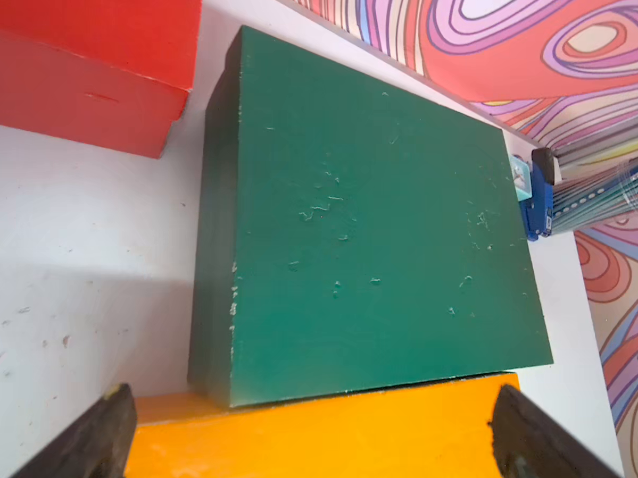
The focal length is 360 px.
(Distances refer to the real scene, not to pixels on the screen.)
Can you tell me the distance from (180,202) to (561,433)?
1.026ft

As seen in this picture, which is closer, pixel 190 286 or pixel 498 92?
pixel 190 286

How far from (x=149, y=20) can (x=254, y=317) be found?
19.4 cm

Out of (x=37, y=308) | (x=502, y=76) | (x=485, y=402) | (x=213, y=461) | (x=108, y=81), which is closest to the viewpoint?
(x=213, y=461)

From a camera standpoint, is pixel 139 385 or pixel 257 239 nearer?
pixel 257 239

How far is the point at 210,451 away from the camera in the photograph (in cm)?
19.4

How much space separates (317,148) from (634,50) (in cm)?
60.1

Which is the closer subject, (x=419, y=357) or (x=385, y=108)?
(x=419, y=357)

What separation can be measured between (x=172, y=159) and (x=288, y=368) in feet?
0.71

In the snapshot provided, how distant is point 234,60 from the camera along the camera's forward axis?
270 millimetres

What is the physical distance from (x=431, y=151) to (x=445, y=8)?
28.5cm

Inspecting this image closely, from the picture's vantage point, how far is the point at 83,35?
19.8 centimetres

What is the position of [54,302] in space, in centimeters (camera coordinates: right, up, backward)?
(-19.6, -4.3, -26.3)

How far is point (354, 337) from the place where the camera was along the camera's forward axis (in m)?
0.26

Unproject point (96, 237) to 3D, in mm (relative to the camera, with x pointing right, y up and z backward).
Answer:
(-181, 2, -285)

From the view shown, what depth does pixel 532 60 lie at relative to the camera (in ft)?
1.90

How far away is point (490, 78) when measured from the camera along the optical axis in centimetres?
61.9

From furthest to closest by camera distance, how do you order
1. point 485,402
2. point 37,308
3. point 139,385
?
1. point 485,402
2. point 139,385
3. point 37,308

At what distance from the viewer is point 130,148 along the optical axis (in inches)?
11.82

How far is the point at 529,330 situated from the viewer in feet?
1.20

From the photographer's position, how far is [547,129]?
2.425 feet

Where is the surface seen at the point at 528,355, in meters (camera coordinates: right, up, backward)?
(0.195, -0.101, -0.354)

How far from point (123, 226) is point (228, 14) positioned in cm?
26.5
